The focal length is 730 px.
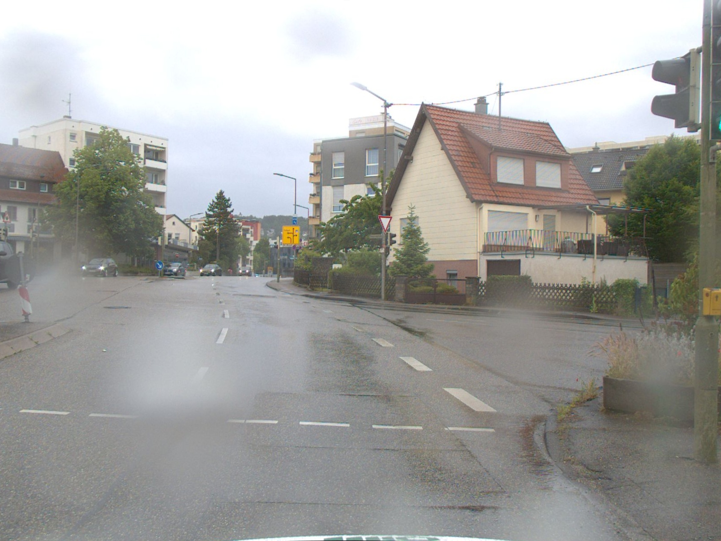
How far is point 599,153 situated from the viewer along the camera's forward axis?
59205mm

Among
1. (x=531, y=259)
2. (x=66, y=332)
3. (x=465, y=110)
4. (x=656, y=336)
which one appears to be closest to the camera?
(x=656, y=336)

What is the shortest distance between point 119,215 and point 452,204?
154 feet

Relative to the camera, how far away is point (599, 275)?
105ft

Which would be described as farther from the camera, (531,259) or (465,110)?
(465,110)

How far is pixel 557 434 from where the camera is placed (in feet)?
21.6

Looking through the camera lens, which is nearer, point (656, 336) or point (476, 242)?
point (656, 336)

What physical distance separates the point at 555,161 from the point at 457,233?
6.35 metres

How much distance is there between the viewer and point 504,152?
34356mm

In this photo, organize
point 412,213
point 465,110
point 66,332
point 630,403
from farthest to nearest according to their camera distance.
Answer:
point 465,110, point 412,213, point 66,332, point 630,403

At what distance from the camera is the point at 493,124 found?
37.5 m

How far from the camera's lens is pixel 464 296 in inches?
1158

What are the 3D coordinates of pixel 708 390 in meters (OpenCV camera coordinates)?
(3.11, 1.02, 6.58)

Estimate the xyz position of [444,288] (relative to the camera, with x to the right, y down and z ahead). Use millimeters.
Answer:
(3662, 757, 31860)

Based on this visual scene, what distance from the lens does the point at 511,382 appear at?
10.1 meters

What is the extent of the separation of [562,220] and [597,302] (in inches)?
404

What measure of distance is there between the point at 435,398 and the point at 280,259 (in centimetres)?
4317

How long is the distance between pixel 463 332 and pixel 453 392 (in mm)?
8110

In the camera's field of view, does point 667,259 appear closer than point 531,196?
No

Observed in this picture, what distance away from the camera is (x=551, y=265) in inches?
1211

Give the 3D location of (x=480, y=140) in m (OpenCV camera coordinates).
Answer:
(5.69, -5.85, 34.59)

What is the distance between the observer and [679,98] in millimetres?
5684

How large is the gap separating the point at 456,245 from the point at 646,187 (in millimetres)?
13411
